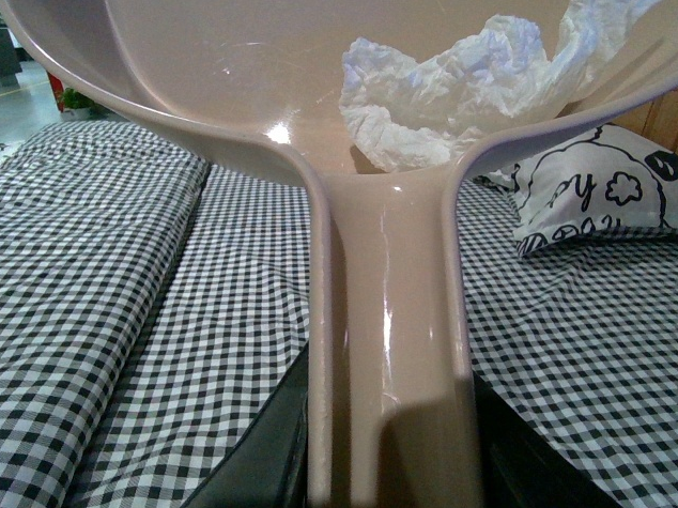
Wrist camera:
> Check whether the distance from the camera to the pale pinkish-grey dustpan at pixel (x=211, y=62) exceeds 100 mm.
Yes.
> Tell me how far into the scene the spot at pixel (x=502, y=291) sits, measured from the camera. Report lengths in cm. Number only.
69
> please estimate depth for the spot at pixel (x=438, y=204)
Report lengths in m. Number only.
0.09
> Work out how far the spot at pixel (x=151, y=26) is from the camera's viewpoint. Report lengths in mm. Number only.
172
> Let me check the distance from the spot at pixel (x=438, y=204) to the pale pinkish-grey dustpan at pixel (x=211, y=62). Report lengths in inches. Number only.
5
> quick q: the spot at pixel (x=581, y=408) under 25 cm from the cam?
No.
